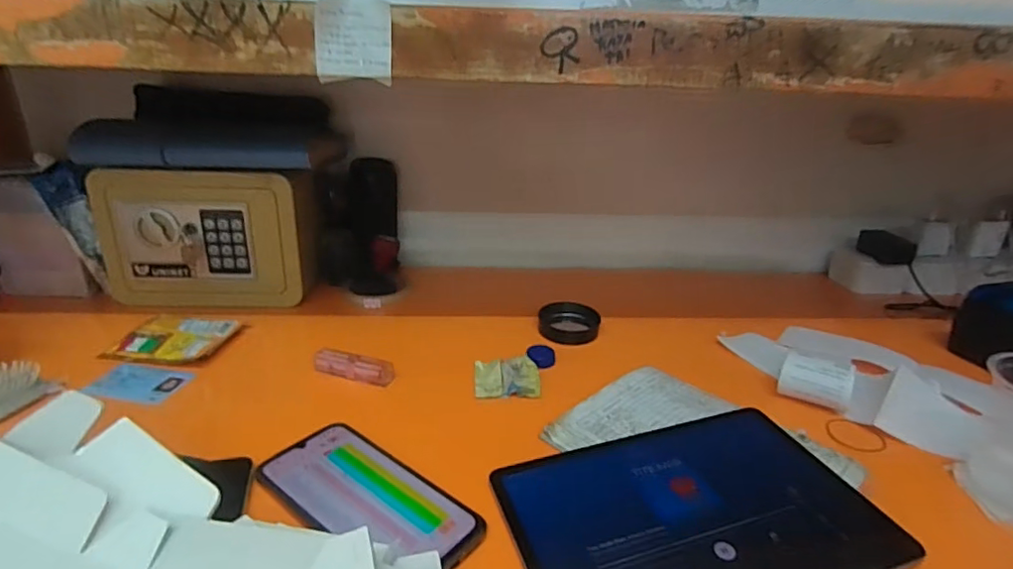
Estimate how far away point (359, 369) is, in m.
0.553
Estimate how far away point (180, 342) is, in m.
0.597
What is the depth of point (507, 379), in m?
0.563
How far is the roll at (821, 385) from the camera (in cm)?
53.3
